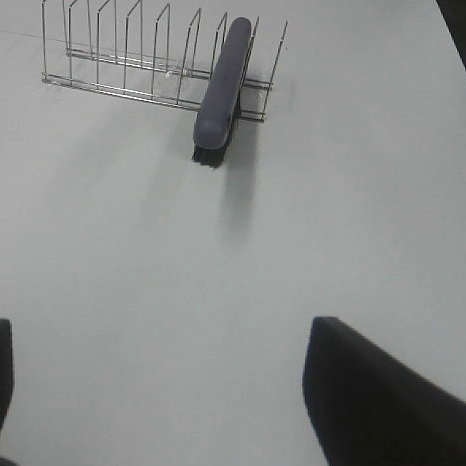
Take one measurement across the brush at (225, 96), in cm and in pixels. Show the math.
True size: about 17.4 cm
Endpoints: (201, 163), (250, 27)
Size in pixels = sqrt((250 - 201)^2 + (163 - 27)^2) = 145 px
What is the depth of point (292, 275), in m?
0.464
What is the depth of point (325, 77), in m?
0.718
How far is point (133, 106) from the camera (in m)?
0.640
